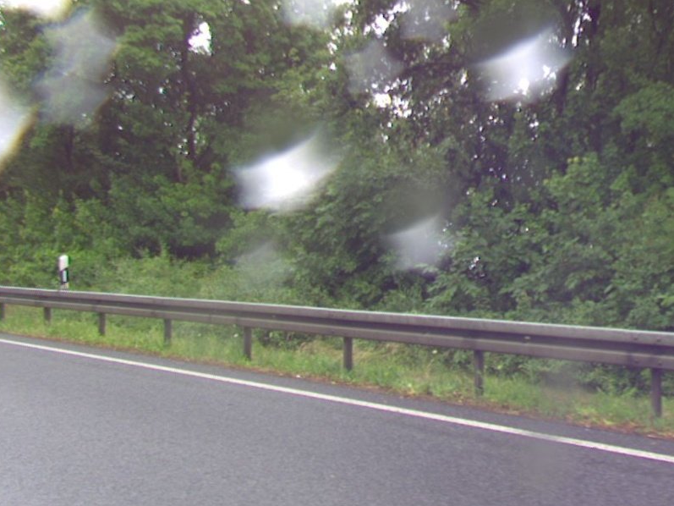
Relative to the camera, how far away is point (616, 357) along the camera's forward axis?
6911 millimetres

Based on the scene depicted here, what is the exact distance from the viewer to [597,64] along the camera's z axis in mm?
12220

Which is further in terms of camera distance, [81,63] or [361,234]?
[81,63]

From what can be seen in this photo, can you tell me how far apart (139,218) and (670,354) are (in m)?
17.8

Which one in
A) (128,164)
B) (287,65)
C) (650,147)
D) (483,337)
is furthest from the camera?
(128,164)

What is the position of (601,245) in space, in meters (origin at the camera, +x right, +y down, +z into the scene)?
(3.13, -0.08, 9.63)

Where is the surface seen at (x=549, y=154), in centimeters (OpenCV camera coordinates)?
(307, -139, 1188)

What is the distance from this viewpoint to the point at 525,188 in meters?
12.3

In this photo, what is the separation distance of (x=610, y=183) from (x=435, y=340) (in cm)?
407

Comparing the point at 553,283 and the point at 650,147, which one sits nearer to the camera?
the point at 553,283

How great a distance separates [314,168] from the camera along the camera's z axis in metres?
15.2

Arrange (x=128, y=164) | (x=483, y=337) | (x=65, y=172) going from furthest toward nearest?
1. (x=65, y=172)
2. (x=128, y=164)
3. (x=483, y=337)

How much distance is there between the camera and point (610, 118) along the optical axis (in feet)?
40.7

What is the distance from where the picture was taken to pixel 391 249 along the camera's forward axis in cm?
1339

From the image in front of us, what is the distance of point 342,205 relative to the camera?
13.6 meters

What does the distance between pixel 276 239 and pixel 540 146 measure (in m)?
7.52

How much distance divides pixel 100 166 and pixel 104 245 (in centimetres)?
249

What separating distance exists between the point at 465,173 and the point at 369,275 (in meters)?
2.50

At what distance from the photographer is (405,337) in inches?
353

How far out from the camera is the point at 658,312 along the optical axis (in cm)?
819

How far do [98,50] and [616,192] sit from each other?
43.1ft

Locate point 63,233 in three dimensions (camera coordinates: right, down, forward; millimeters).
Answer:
(-6579, -504, 22215)

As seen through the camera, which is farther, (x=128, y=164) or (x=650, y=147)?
(x=128, y=164)
